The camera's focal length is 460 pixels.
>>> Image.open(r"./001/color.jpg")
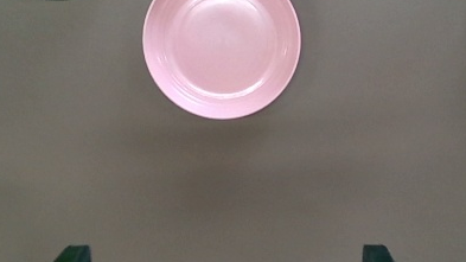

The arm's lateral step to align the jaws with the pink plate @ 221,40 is 3.8 cm left.
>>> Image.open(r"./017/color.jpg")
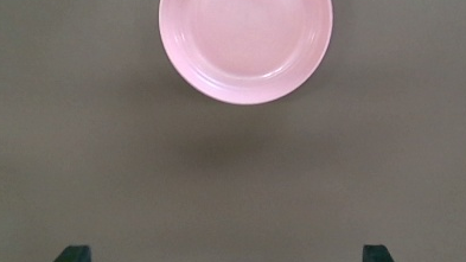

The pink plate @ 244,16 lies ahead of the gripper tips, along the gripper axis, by 39.3 cm.
